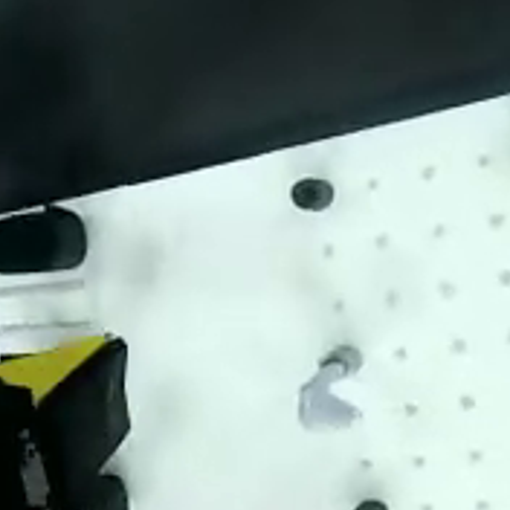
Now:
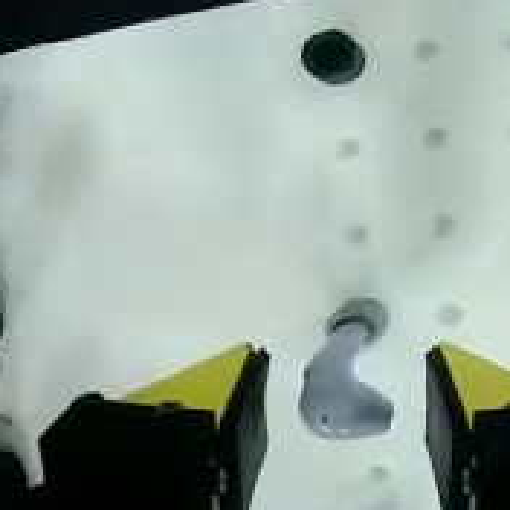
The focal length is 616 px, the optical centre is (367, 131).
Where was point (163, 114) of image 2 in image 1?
[208, 233]
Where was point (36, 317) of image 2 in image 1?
[129, 374]
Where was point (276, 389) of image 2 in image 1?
[294, 410]
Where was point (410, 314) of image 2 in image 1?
[375, 355]
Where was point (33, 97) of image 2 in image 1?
[116, 224]
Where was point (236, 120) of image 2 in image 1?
[255, 236]
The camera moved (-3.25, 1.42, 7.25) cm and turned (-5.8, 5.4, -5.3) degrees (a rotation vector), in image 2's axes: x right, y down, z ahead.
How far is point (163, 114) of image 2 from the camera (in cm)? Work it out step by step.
Match in image 1: (208, 233)
Lens distortion: too large to triangulate
Depth: about 15.1 cm
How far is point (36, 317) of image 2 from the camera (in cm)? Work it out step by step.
Match in image 1: (129, 374)
Lens distortion: too large to triangulate
Depth: about 15.6 cm
